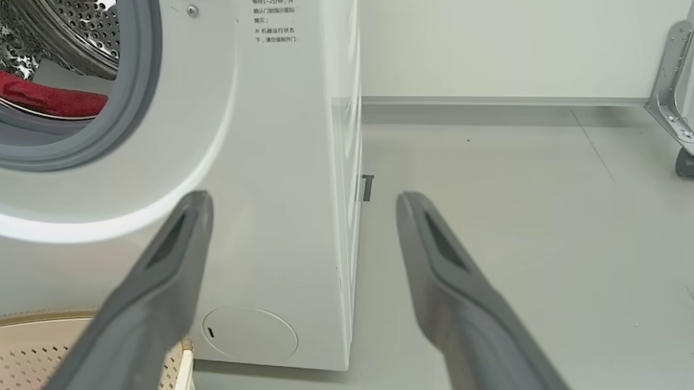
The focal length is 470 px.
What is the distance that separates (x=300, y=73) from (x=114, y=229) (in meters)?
0.248

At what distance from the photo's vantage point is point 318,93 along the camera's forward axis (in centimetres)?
32.7

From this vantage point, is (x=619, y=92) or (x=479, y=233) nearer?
(x=479, y=233)

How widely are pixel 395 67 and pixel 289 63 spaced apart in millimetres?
661

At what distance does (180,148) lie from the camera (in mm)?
381

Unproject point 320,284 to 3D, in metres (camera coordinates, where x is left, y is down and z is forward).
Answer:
(0.025, 0.084, 0.452)

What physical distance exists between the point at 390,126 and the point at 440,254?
0.958 meters

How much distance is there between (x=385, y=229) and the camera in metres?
0.765

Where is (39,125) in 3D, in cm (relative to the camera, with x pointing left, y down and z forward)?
(31.3, -7.0, 44.1)

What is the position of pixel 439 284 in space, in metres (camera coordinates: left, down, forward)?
(-0.015, 0.015, 0.082)

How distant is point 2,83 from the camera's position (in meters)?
0.431

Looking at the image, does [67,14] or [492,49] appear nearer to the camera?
[67,14]

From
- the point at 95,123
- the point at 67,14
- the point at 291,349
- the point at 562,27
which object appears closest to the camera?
the point at 95,123

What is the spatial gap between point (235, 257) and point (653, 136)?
2.955ft

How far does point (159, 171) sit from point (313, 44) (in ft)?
0.616

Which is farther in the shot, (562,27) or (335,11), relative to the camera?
(562,27)

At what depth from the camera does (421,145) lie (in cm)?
96.5

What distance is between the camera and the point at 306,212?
39.6 cm

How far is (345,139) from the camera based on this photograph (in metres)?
0.439

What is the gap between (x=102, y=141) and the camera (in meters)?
0.377

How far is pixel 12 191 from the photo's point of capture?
0.424 m

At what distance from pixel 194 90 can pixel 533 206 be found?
2.086ft

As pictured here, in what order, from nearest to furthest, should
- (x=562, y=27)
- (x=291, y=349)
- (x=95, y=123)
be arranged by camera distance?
1. (x=95, y=123)
2. (x=291, y=349)
3. (x=562, y=27)
